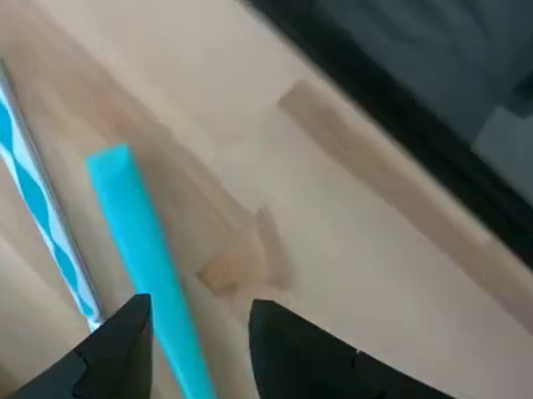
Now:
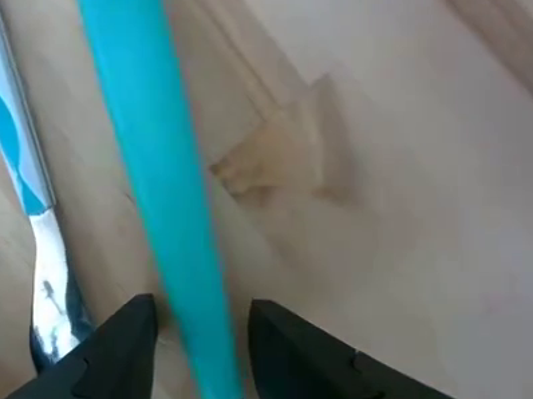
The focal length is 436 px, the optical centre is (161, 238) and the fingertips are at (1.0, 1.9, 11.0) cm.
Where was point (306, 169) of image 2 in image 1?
[256, 269]
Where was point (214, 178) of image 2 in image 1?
[200, 282]
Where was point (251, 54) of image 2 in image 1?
[212, 200]
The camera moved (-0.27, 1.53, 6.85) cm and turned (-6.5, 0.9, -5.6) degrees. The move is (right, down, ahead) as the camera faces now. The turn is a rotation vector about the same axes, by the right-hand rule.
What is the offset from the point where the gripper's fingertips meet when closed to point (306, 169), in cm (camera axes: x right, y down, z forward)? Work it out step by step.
Match in image 1: (256, 269)
Lens distortion: small
Corrected for the turn = (256, 269) rotated by (6.5, -0.9, 5.6) degrees = (248, 228)
Disparity in y = 228 - 169 = 59 px
Pixels from centre = 228 - 238 = -10 px
Depth = (focal length × move down - pixels from centre × move ahead) / disparity = (436 × 1.53 - (-10) × 6.85) / 59 = (667.08 - (-68.5)) / 59 = 735.58 / 59 = 12.5 cm
Right of the camera = (x - centre x) × depth / focal length = (306 - 161) × 12.5 / 436 = 4.2 cm
Down from the camera = (y - centre y) × depth / focal length = (169 - 238) × 12.5 / 436 = -2.0 cm
From the fingertips = (right, down, depth) - fingertips = (4.2, -2.0, 12.5) - (1.0, 1.9, 11.0) = (3.2, -3.9, 1.5) cm
Between the fingers? no
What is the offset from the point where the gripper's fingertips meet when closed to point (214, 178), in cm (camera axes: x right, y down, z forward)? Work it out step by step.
Match in image 1: (200, 282)
Lens distortion: small
Corrected for the turn = (200, 282) rotated by (6.5, -0.9, 5.6) degrees = (191, 236)
Disparity in y = 236 - 178 = 58 px
Pixels from centre = 236 - 238 = -2 px
Depth = (focal length × move down - pixels from centre × move ahead) / disparity = (436 × 1.53 - (-2) × 6.85) / 58 = (667.08 - (-13.7)) / 58 = 680.78 / 58 = 11.7 cm
Right of the camera = (x - centre x) × depth / focal length = (214 - 161) × 11.7 / 436 = 1.4 cm
Down from the camera = (y - centre y) × depth / focal length = (178 - 238) × 11.7 / 436 = -1.6 cm
From the fingertips = (right, down, depth) - fingertips = (1.4, -1.6, 11.7) - (1.0, 1.9, 11.0) = (0.4, -3.5, 0.7) cm
Between the fingers? no
